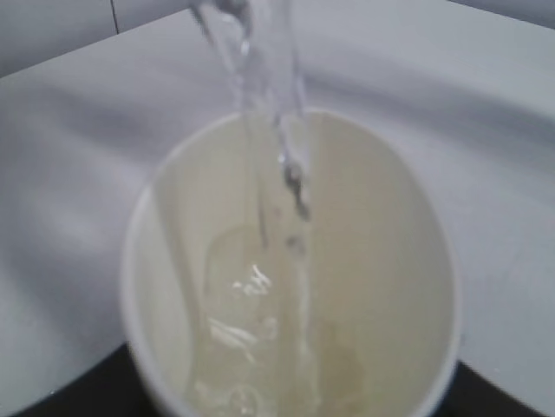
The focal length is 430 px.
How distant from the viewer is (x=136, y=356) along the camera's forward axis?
7.8 centimetres

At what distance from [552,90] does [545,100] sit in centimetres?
2.9

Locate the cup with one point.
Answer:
[381,261]

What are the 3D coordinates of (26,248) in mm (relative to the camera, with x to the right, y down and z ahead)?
(-134, 29, 230)

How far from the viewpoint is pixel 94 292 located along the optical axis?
21.3cm

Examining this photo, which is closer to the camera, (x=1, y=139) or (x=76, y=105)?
(x=1, y=139)

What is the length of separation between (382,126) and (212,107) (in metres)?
0.142

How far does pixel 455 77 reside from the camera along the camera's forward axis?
0.439 meters

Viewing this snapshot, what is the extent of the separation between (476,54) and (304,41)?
198 millimetres

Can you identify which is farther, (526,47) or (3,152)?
(526,47)

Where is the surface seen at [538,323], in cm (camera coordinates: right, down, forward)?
(13.4, 6.6, 22.0)

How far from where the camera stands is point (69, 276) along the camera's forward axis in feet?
0.717

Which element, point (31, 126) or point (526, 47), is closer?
point (31, 126)

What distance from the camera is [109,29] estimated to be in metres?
0.467

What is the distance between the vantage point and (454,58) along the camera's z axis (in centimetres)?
47.6

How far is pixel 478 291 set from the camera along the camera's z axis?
0.763ft

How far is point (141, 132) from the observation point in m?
0.319

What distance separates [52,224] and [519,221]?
0.287 metres

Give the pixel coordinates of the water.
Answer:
(261, 348)
